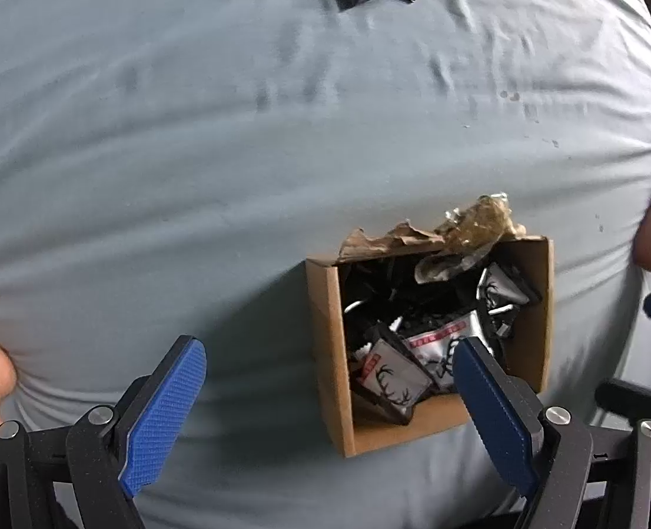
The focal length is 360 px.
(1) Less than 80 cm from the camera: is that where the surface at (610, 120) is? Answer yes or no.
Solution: Yes
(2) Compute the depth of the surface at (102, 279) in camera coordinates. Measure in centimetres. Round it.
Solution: Approx. 24 cm
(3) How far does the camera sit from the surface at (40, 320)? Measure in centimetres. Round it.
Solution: Approx. 23 cm
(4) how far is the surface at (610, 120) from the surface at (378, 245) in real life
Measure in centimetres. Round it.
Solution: Approx. 38 cm
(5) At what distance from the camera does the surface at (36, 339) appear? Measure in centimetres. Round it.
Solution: Approx. 23 cm
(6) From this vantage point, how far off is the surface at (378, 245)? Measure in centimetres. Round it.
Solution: Approx. 20 cm
